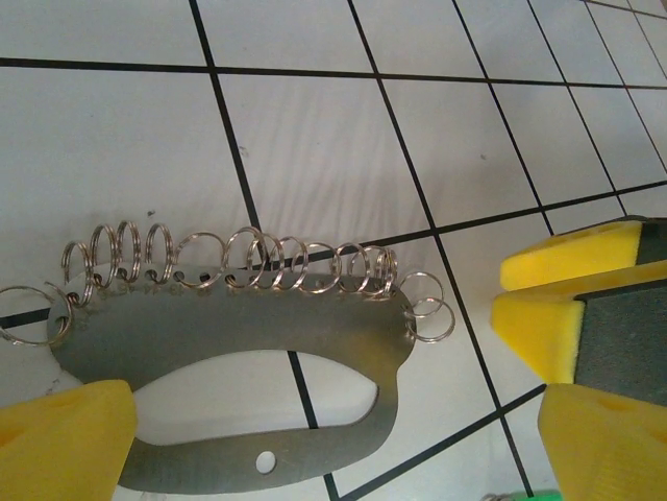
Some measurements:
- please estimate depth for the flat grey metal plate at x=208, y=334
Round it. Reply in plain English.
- From where the picture was taken, the flat grey metal plate at x=208, y=334 is about 0.16 metres away.
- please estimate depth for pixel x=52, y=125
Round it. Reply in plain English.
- From where the picture was taken, pixel x=52, y=125 is about 0.16 metres away.
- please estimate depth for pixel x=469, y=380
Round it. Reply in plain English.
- From where the picture was taken, pixel x=469, y=380 is about 0.21 metres away.
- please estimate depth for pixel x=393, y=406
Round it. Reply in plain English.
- From where the picture was taken, pixel x=393, y=406 is about 0.19 metres away.
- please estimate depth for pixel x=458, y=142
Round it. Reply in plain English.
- From where the picture was taken, pixel x=458, y=142 is about 0.26 metres away.
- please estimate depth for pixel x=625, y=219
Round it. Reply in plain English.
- From where the picture was taken, pixel x=625, y=219 is about 0.20 metres away.
